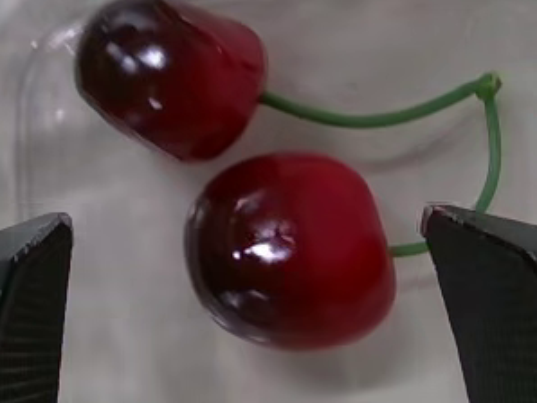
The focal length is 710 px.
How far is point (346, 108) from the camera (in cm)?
12.2
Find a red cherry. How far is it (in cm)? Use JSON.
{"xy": [170, 71], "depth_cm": 11.1}
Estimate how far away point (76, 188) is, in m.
0.129
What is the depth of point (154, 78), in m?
0.111
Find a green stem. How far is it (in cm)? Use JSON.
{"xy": [485, 85], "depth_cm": 11.9}
